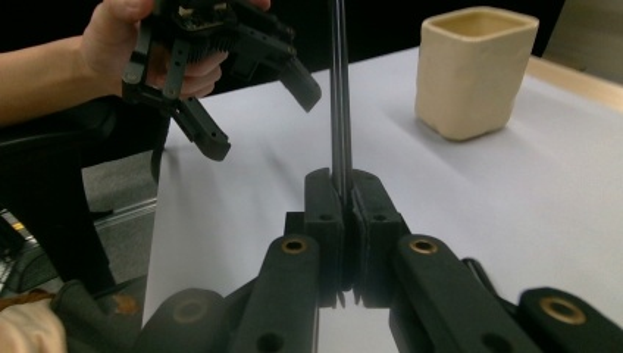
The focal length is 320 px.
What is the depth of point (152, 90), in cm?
19.3
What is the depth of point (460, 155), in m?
0.32
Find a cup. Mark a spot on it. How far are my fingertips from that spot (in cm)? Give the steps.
Where the fingertips would meet: pixel (335, 194), depth ≈ 11.2 cm
Cup: pixel (476, 43), depth ≈ 26.8 cm
Forward = object depth - fingertip depth = 26.8 - 11.2 = 15.6 cm
Right of the fingertips ≈ 13.2 cm
Down from the fingertips ≈ -11.8 cm
Straight-line distance = √(forward² + right² + down²) = √(15.6² + 13.2² + (-11.8)²) = 23.6 cm
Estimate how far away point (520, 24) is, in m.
0.29
